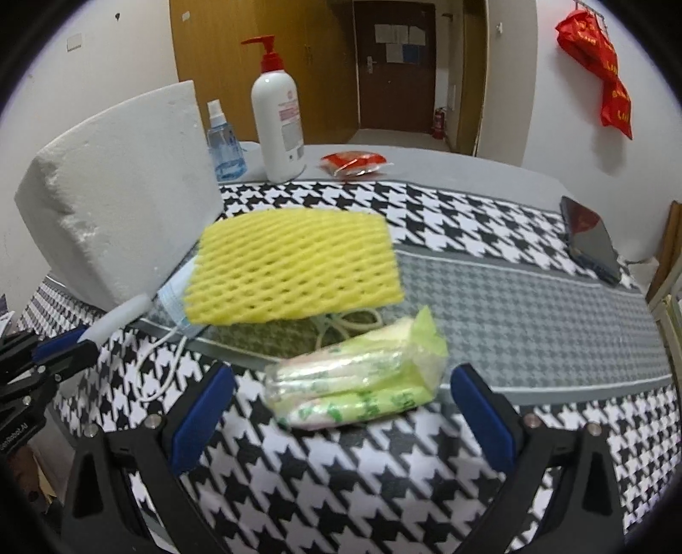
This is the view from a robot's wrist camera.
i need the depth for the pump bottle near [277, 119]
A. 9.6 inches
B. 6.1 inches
A
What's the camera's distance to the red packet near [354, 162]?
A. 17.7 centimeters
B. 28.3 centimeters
B
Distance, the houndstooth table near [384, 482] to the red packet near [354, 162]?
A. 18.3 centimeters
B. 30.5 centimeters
B
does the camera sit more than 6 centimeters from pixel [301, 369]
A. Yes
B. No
A
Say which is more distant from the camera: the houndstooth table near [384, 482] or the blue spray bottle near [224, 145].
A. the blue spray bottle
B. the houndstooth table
A
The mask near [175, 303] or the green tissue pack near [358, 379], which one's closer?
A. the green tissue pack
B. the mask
A
